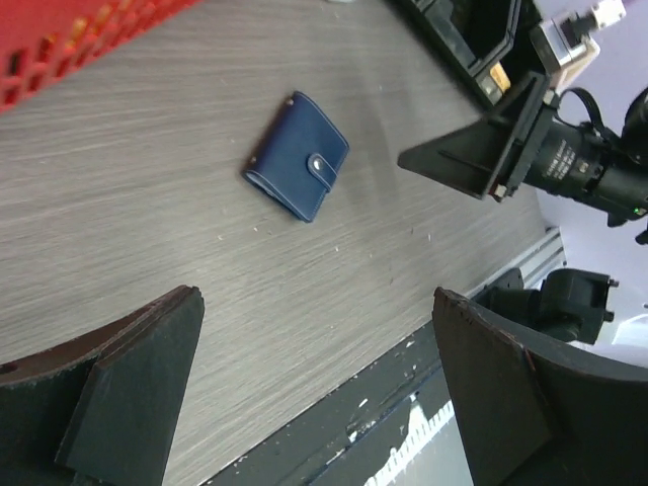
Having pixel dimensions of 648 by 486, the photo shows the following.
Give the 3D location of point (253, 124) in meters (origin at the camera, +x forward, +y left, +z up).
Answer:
(0.358, 0.064, 0.109)

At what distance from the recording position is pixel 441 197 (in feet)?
1.761

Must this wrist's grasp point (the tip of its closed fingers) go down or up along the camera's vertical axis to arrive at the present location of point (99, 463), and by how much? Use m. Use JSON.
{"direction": "down", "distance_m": 0.026}

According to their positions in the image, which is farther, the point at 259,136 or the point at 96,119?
the point at 259,136

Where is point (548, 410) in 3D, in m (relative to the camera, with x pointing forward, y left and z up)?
(0.074, -0.042, -0.031)

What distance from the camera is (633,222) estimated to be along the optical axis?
26.96 inches

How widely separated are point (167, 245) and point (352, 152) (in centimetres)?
22.6

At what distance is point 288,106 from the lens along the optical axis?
37.1cm

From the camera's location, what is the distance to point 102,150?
10.89 inches

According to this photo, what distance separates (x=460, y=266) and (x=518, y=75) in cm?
35.3

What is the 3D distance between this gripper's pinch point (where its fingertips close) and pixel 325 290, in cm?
24.6

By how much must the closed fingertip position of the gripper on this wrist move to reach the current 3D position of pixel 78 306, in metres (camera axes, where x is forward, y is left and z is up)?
(0.109, 0.159, -0.022)

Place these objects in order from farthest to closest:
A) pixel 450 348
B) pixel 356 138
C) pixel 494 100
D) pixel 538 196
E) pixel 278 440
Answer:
pixel 538 196
pixel 494 100
pixel 356 138
pixel 278 440
pixel 450 348

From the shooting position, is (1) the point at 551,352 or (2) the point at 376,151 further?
(2) the point at 376,151

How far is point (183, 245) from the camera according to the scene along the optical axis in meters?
0.307

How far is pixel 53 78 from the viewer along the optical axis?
0.246 metres

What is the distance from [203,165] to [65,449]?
0.278 meters

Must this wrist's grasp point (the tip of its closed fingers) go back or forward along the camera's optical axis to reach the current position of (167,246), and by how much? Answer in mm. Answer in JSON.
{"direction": "forward", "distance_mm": 150}

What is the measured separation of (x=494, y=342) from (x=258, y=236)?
27.5 cm

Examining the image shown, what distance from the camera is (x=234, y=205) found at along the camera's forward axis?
0.338 meters

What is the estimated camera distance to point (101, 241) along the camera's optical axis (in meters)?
0.271

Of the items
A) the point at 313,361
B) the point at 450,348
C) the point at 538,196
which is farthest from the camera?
the point at 538,196

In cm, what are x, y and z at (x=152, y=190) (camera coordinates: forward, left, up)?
(29.6, 12.9, 4.1)

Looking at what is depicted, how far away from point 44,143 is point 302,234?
0.212m

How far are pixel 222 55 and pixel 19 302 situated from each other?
0.246 meters

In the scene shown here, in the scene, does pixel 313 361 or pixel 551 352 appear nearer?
pixel 551 352

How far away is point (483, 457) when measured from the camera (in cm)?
10.4
